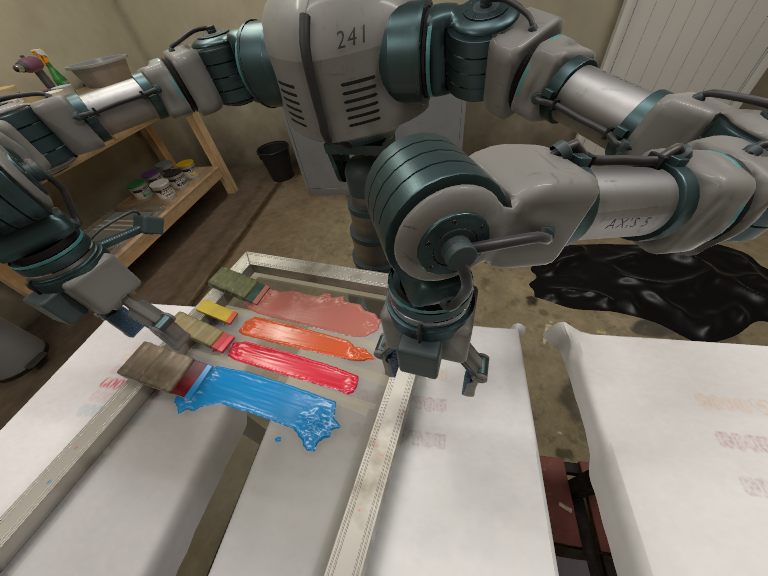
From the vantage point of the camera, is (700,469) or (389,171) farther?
(700,469)

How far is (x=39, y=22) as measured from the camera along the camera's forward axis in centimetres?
173.1

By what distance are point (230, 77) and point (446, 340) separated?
2.017 feet

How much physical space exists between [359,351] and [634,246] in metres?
1.866

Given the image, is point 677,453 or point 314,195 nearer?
point 677,453

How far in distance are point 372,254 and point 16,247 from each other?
1.961ft

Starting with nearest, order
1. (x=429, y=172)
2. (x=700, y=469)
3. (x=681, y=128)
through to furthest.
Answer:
(x=429, y=172)
(x=681, y=128)
(x=700, y=469)

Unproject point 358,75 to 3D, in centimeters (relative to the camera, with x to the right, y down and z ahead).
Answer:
(-3.8, -31.4, 43.2)

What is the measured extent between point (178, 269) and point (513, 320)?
2.081m

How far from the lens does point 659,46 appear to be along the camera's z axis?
175.9 centimetres

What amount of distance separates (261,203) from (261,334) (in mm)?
2198

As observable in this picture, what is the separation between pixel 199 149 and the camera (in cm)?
288.3

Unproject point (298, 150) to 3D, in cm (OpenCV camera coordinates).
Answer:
(-62.4, -100.4, 213.5)

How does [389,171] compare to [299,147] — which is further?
[299,147]

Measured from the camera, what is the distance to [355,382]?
0.440m

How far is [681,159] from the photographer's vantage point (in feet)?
0.621

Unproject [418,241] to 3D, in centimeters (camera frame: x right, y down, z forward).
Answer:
(1.7, -2.3, 14.3)

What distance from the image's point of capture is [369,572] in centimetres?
30.3

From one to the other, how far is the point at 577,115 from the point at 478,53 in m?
0.159

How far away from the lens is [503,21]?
368 millimetres

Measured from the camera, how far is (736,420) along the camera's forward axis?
0.357 m

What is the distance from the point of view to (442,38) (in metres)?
0.407

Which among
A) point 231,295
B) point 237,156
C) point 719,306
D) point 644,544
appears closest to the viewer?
point 644,544
